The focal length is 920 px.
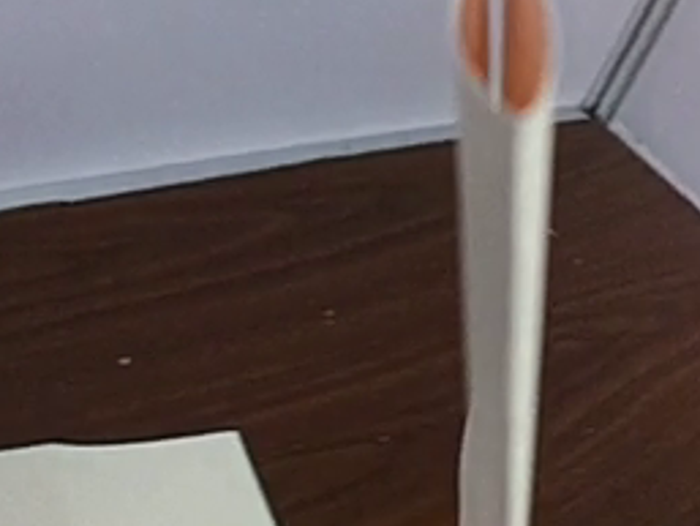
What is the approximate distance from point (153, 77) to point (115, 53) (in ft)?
0.13

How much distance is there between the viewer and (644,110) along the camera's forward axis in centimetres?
96.4

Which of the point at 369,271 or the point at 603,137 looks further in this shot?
the point at 603,137

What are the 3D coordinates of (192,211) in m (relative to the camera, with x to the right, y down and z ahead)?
(-0.109, -0.035, 0.626)

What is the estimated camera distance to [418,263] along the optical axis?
2.174ft

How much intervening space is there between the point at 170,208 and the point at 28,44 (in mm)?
151

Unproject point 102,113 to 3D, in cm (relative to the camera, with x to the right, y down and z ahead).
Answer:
(-16.7, -9.7, 59.5)

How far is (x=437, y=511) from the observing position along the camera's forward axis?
50.1 centimetres

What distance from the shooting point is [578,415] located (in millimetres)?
595

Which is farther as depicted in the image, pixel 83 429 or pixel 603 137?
pixel 603 137

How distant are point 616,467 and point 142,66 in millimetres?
405

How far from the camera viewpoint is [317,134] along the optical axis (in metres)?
0.74

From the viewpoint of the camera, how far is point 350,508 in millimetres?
486

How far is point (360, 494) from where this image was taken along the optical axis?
495 millimetres

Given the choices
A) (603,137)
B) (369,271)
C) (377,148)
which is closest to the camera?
(369,271)

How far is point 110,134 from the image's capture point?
24.14 inches

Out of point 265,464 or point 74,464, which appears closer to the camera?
point 74,464

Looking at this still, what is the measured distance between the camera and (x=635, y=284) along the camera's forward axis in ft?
2.39

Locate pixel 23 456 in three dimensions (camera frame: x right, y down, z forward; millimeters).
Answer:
(-167, 98, 443)

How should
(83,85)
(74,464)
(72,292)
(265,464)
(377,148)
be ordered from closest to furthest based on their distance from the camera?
(74,464) → (265,464) → (72,292) → (83,85) → (377,148)

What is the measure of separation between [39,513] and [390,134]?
1.544 ft

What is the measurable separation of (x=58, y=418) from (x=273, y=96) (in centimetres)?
31.5

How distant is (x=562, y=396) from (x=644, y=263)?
8.37 inches
